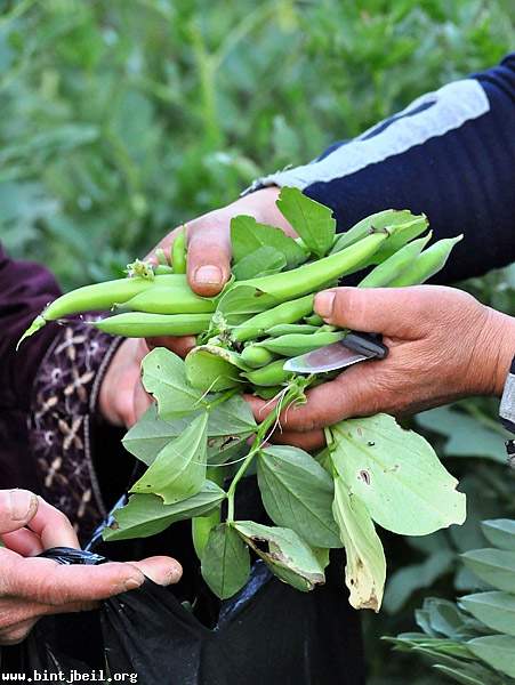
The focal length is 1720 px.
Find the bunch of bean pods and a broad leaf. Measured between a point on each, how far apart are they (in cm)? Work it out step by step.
Bunch of bean pods: at (255, 301), depth: about 102.9 cm
Broad leaf: at (360, 549), depth: about 98.8 cm
Difference across the image: about 15.5 cm
Depth difference = 102.9 - 98.8 = 4.1 cm
Straight-line distance = sqrt(difference across the image^2 + depth difference^2) = sqrt(15.5^2 + 4.1^2) = 16.0 cm
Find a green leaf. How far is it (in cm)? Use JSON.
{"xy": [396, 476], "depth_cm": 99.9}
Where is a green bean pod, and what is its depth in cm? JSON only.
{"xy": [319, 271], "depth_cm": 103.9}
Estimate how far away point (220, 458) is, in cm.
103.9
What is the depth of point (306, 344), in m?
1.013
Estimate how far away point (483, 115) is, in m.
1.278
